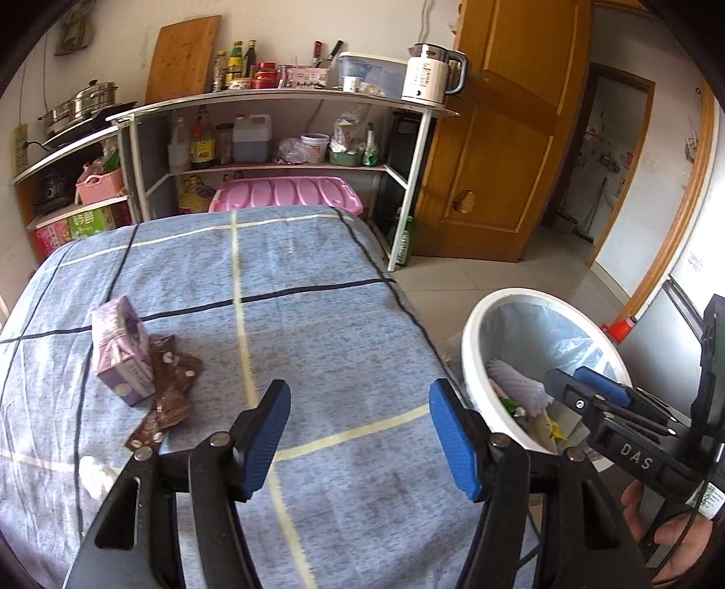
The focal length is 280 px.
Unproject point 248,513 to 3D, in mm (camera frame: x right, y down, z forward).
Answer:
(-67, 123, 128)

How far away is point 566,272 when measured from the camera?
1.626 m

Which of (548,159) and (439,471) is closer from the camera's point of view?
(439,471)

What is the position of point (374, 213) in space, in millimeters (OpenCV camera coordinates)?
(87, -513, 1392)

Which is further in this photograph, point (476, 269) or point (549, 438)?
point (476, 269)

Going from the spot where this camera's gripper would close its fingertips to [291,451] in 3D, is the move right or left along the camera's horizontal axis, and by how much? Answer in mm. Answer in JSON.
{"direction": "left", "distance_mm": 44}

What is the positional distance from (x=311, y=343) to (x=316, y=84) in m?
1.150

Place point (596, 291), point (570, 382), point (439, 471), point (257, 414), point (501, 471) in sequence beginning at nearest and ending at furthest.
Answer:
point (501, 471)
point (257, 414)
point (570, 382)
point (439, 471)
point (596, 291)

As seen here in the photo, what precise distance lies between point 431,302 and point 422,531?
1.035 m

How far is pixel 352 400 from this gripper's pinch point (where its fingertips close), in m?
0.075

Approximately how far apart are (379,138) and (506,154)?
60.1cm

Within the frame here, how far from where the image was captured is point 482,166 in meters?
1.041

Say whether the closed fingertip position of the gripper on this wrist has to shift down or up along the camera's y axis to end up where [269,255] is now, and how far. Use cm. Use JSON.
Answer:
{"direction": "up", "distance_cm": 10.1}

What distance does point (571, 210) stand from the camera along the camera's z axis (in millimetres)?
2283

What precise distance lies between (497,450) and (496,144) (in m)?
1.320

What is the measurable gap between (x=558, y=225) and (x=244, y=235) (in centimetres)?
309.4

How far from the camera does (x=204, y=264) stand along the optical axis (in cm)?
28.8

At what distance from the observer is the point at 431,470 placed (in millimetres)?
165

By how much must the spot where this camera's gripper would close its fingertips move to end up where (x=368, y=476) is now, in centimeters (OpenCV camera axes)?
(0.7, 7.2, 2.8)

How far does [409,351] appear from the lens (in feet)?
0.778

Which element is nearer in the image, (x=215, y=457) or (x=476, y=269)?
(x=215, y=457)

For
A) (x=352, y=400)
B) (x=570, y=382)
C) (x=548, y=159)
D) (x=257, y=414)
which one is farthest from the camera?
(x=548, y=159)

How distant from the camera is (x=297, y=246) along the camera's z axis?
1.097ft

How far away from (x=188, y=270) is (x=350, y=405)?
23.6 cm

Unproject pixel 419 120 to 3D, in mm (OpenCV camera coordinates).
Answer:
(291, -914, 1080)

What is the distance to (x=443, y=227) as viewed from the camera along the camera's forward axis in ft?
4.073

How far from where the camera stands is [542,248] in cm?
182.7
